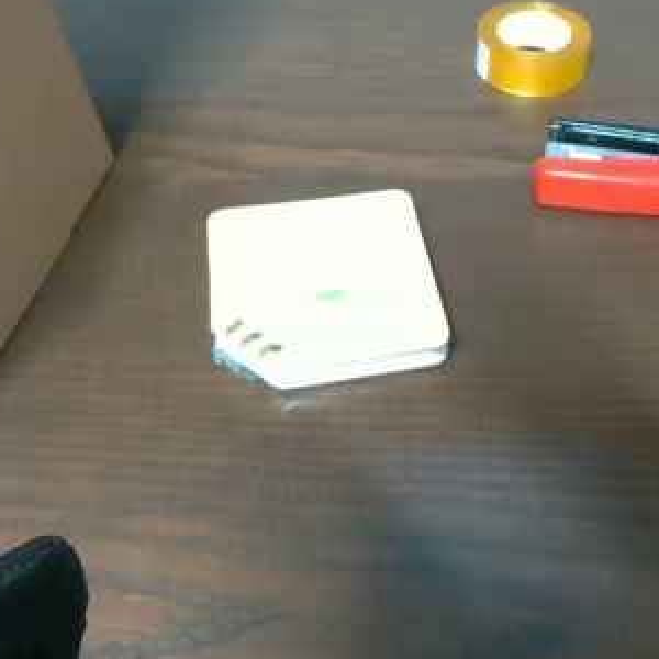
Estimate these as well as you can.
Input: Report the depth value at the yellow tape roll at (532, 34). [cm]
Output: 35.0 centimetres
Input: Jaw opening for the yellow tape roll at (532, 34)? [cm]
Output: 5.2 centimetres
